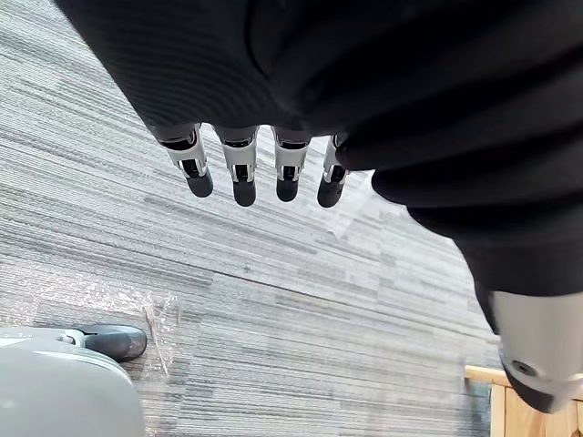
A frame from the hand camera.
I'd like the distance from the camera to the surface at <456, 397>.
0.884 m
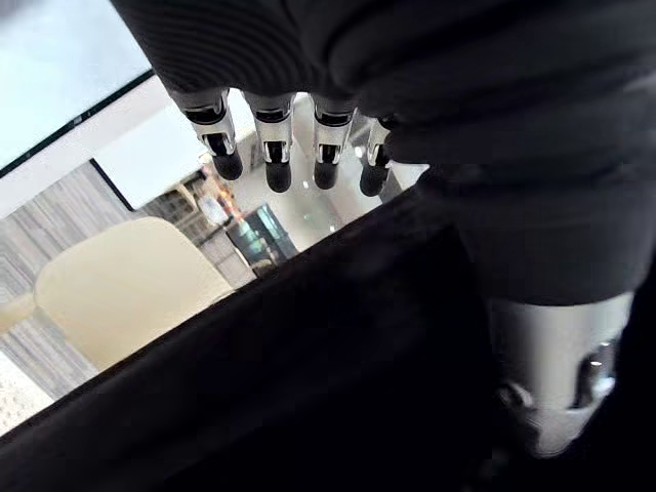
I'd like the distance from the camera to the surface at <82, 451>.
0.085 m
